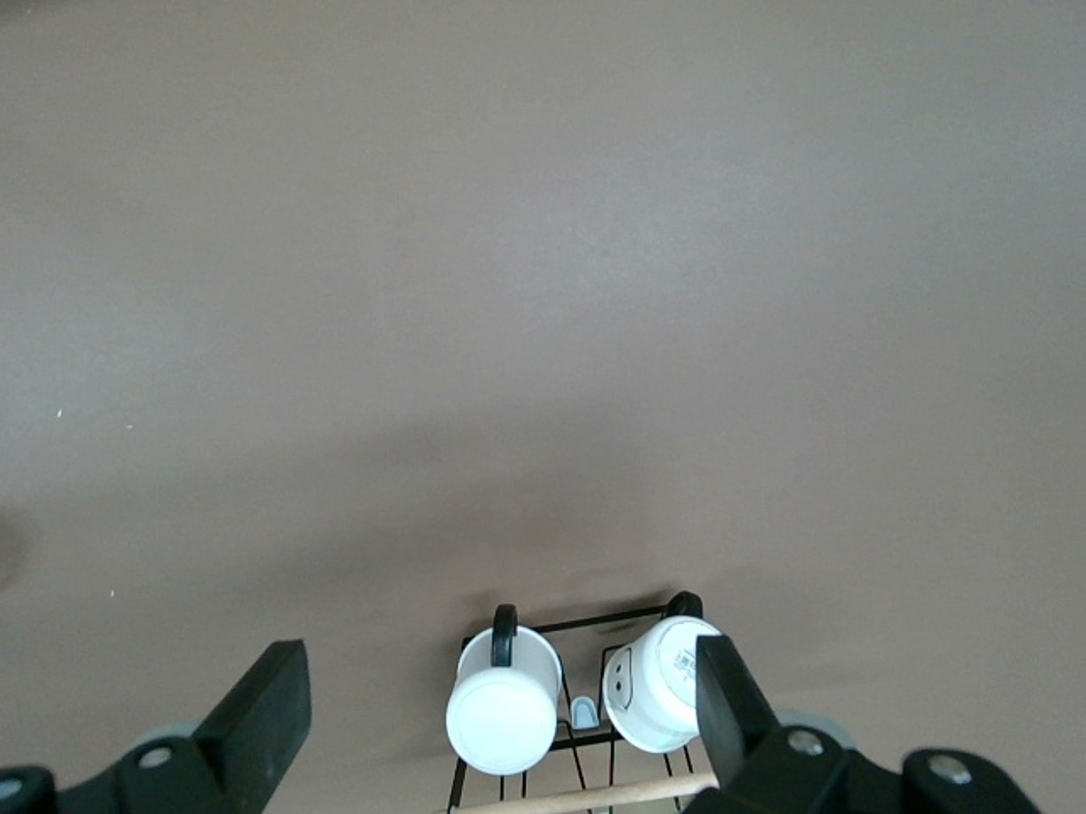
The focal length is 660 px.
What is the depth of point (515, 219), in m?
0.599
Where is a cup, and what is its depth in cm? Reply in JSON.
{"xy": [503, 704], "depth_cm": 50.3}
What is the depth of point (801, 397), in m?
0.622
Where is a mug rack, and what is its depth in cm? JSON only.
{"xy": [681, 780], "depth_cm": 52.5}
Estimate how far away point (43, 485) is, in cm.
63.8
